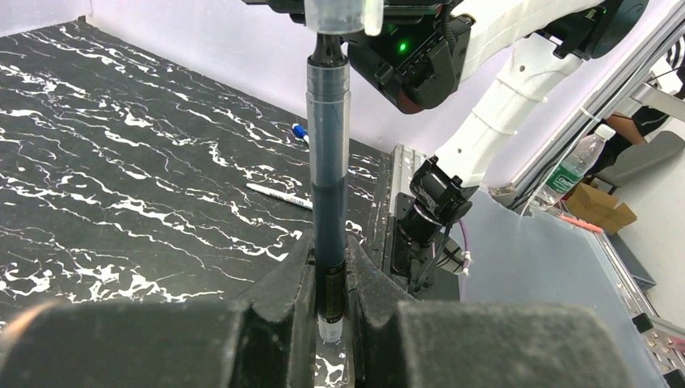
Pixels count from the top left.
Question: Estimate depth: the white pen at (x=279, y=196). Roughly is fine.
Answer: around 55 centimetres

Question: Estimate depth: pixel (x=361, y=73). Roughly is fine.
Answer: around 27 centimetres

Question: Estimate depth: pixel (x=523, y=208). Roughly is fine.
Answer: around 79 centimetres

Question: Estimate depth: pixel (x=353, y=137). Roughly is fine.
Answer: around 81 centimetres

